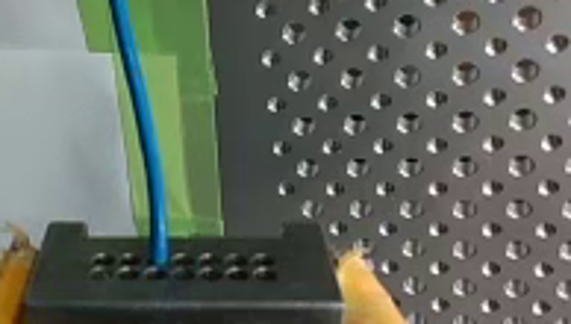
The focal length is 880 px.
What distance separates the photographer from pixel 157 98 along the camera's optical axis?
0.359 m

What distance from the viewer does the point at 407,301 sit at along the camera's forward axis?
399 millimetres

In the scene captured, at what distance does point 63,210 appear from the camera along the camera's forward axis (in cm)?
40.3

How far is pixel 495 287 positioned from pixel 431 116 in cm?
8.7

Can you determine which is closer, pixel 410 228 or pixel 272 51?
pixel 272 51

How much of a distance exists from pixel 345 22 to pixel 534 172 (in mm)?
93

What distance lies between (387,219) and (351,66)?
72 mm

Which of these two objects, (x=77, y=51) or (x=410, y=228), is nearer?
(x=77, y=51)

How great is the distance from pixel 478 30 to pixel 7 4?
181 mm

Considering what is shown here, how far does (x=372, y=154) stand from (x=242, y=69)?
0.062 meters

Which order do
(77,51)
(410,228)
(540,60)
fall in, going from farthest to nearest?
1. (410,228)
2. (77,51)
3. (540,60)

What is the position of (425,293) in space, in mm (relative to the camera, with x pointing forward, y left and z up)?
(394, -60, -57)

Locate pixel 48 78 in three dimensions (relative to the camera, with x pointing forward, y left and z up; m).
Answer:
(0.362, 0.099, 0.035)

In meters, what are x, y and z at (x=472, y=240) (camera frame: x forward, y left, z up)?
(0.376, -0.076, -0.032)

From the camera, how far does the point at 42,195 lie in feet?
1.316

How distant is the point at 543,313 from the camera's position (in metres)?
0.392

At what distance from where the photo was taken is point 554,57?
0.330 m

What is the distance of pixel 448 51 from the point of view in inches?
13.10

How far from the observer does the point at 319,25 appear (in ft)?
1.093

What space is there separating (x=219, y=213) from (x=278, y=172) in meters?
0.035

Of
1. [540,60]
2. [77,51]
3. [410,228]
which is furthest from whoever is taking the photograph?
[410,228]

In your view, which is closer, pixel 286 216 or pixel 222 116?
pixel 222 116

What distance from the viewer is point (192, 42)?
34.4 centimetres
